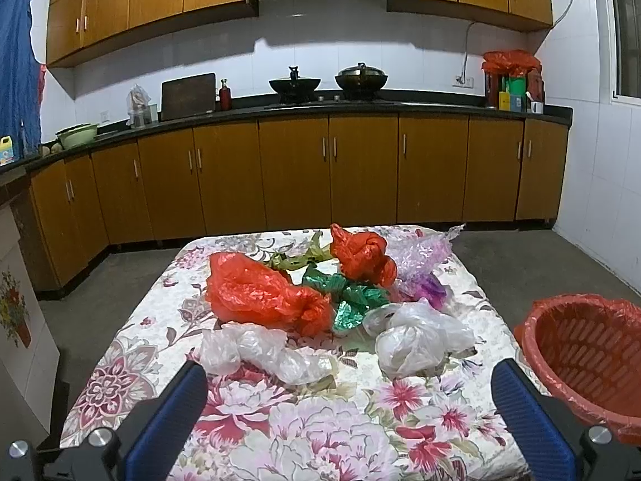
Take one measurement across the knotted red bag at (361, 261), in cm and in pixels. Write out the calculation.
Physical size ≈ 6.4 cm
Opposite edges: (357, 282), (368, 231)
Size in the image = √((368 - 357)² + (282 - 231)²) = 52 px
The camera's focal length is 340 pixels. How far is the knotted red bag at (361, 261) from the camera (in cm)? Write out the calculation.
Distance = focal length × physical size / size in the image = 340 × 6.4 / 52 = 41.8 cm
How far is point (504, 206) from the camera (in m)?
1.991
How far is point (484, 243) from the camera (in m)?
1.915
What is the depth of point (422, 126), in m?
1.738
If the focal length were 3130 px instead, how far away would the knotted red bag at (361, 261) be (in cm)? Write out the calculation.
Distance = focal length × physical size / size in the image = 3130 × 6.4 / 52 = 385.2 cm
